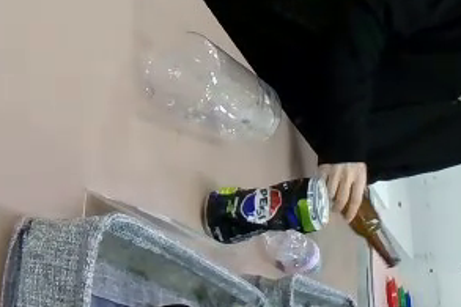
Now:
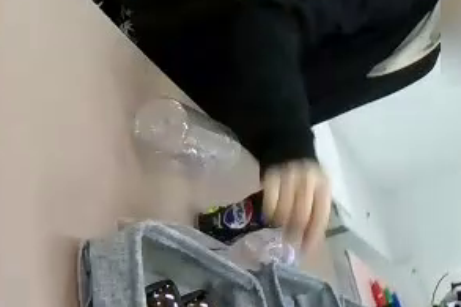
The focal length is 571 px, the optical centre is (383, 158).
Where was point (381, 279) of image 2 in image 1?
[398, 277]
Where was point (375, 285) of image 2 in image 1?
[390, 283]
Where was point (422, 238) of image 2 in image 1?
[448, 238]
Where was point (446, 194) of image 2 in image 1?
out of view
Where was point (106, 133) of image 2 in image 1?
[101, 65]
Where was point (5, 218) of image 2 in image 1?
out of view
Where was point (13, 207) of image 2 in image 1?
out of view
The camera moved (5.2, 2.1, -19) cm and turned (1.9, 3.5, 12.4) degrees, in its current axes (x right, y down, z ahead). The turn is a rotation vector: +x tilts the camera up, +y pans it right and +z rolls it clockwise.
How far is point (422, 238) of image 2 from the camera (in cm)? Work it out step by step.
In image 1: (448, 238)
Lens distortion: small
Corrected for the turn = (448, 238) rotated by (-1.9, -3.5, -12.4) degrees = (431, 245)
Shift in x = 431 - 422 = 9 px, too small to triangulate
Depth by eye: about 415.3 cm
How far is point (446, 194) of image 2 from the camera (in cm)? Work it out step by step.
In image 1: out of view, so can't triangulate
Depth by eye: about 423.3 cm
